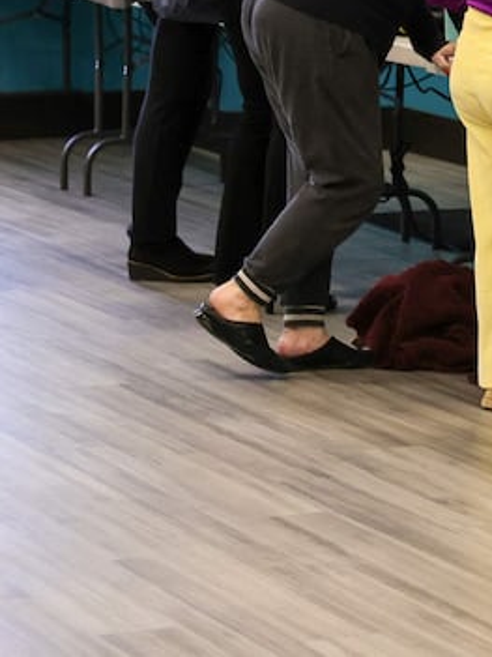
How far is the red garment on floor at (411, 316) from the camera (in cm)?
880.7
